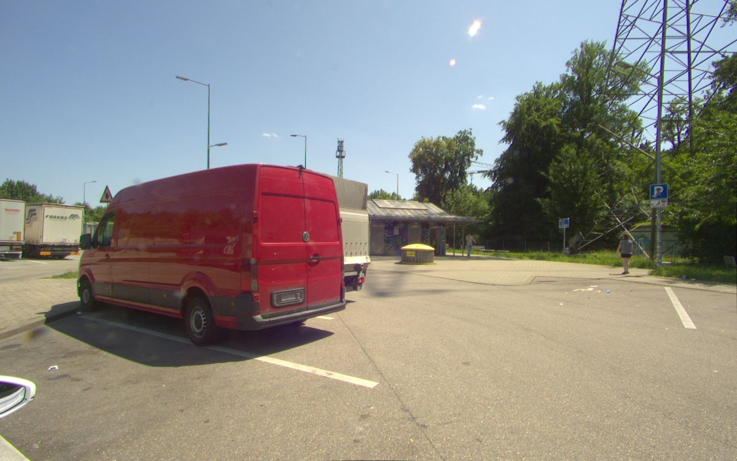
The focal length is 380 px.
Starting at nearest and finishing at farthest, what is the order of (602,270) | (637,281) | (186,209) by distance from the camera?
1. (186,209)
2. (637,281)
3. (602,270)

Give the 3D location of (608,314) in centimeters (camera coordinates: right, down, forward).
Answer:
(484, 149, 762)

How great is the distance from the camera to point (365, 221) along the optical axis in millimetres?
9486

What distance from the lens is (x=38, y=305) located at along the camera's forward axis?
8137 mm

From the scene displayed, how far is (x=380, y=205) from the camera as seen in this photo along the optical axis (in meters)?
30.8

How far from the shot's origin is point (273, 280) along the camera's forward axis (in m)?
5.05

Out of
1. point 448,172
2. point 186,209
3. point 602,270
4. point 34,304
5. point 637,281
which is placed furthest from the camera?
point 448,172

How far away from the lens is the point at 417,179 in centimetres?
6833

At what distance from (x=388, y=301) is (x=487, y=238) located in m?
55.2

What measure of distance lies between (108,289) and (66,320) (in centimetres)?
83

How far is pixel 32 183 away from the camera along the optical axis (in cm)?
6909

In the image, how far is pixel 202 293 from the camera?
5897 millimetres

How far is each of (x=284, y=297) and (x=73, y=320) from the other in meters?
4.96

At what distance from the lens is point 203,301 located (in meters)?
5.33

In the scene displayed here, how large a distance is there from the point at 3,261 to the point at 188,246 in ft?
87.7

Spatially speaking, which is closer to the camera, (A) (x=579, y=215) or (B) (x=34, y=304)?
(B) (x=34, y=304)

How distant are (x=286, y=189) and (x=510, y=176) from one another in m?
49.0

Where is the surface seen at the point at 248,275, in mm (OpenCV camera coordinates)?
(-1543, 463, 4833)

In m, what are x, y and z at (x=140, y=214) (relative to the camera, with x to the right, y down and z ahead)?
(-4.09, -0.39, 6.76)

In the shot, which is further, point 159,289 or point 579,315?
point 579,315

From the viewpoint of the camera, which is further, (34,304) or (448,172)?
(448,172)

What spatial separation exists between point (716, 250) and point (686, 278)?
53.4 ft

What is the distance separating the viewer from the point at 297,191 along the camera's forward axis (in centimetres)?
546
